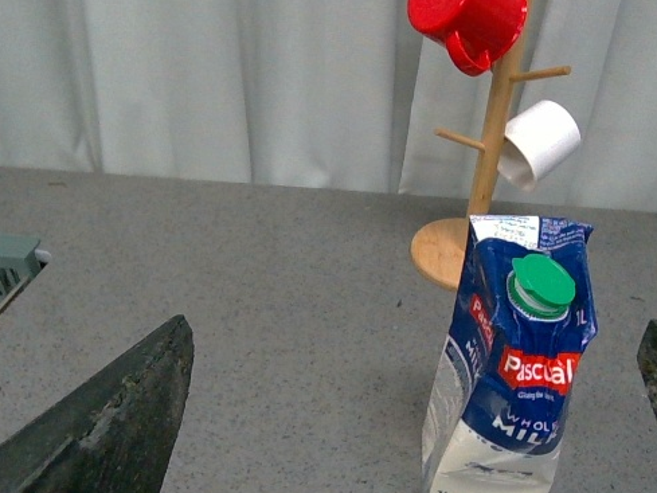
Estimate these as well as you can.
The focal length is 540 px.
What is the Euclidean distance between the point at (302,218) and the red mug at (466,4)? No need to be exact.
Around 33 cm.

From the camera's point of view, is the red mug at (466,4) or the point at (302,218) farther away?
The point at (302,218).

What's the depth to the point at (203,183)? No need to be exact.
Around 72 cm.

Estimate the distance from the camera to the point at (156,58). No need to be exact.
Around 64 cm.

